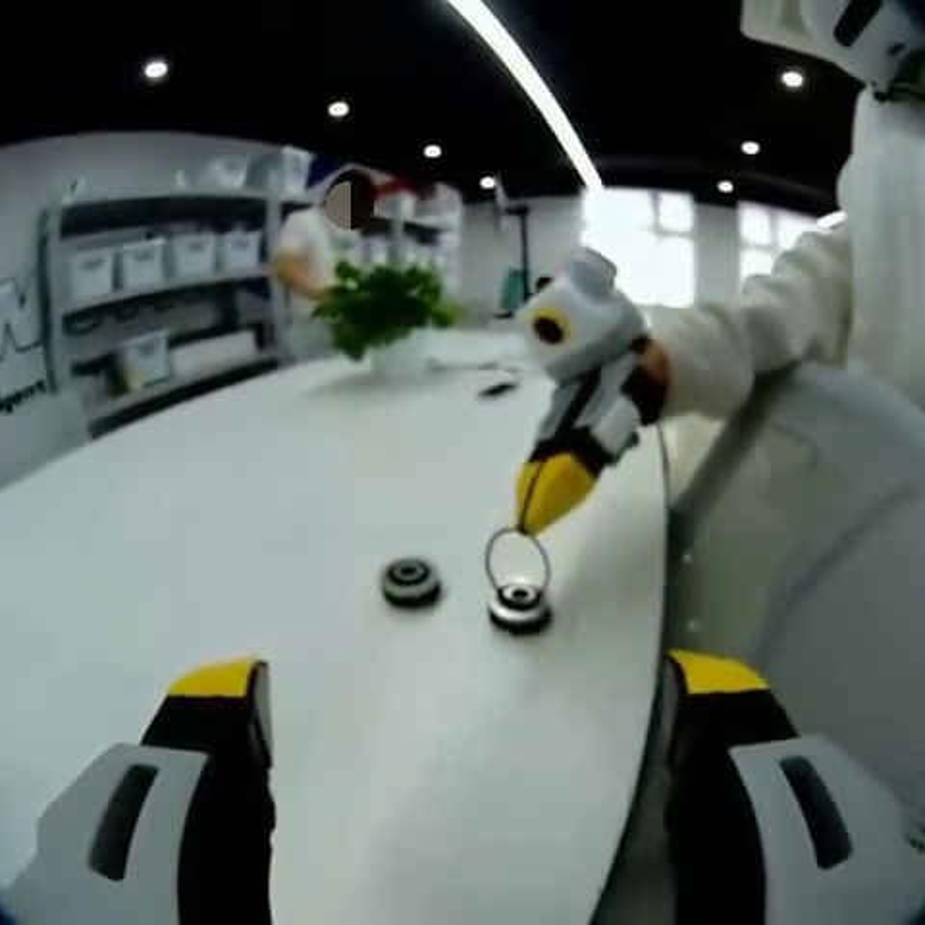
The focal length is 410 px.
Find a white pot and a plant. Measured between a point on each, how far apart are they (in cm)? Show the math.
White pot: at (397, 361), depth ≈ 93.6 cm
Plant: at (376, 307), depth ≈ 84.5 cm
Gap in the image plane ≈ 11.1 cm
Depth gap = 93.6 - 84.5 = 9.1 cm
Total distance = √(gap in the image plane² + depth gap²) = √(11.1² + 9.1²) = 14.4 cm
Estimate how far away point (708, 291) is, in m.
3.997
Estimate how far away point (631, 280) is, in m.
4.379
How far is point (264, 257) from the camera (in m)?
2.178
